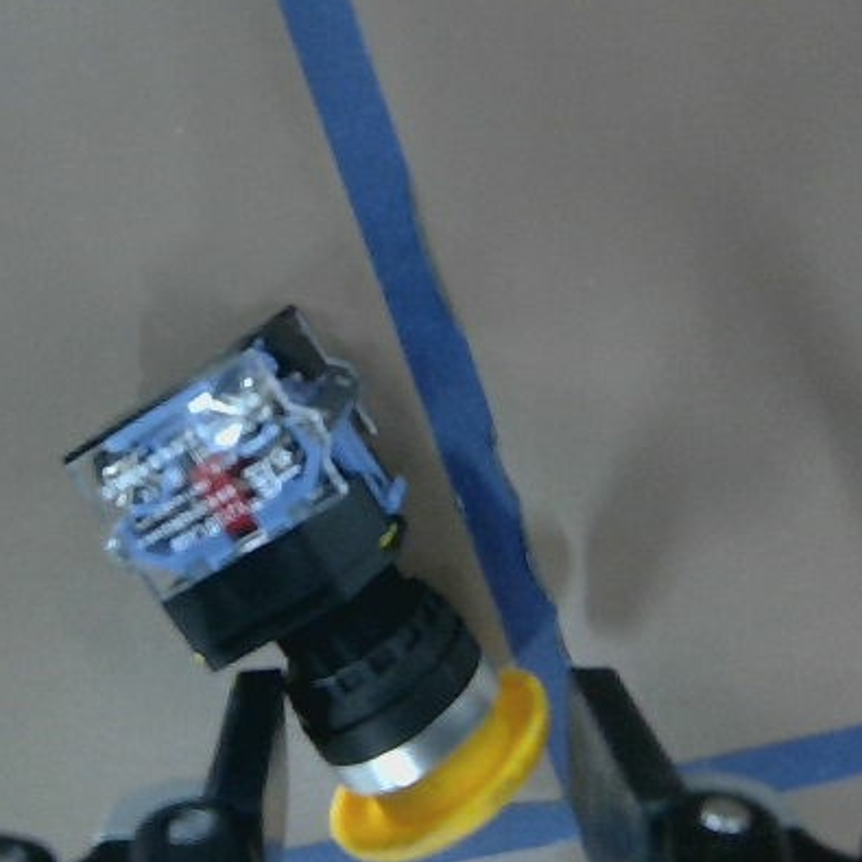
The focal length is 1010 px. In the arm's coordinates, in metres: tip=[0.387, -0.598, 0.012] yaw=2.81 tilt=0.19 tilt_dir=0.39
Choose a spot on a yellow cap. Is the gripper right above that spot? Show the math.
Yellow cap: pixel (411, 823)
Spot straight below the gripper: (424, 729)
Gap right in the picture ≈ 0.000 m
Gap up in the picture ≈ -0.002 m
Picture right, in the arm's axes = (cos(yaw), sin(yaw)) = (cos(2.81), sin(2.81)) = (-0.946, 0.326)
Picture up, in the arm's axes = (-sin(yaw), cos(yaw)) = (-0.326, -0.946)
Move = gap right × picture right + gap up × picture up = 0.000 × (-0.946, 0.326) + (-0.002) × (-0.326, -0.946) = (0.001, 0.002) m
New position = tip + move = (0.387, -0.598) + (0.001, 0.002) = (0.388, -0.596) m
Distance to move = √(0.001² + 0.002²) = 0.002 m
Lined up (within 0.02 m)? 0.002 < 0.02, so yes
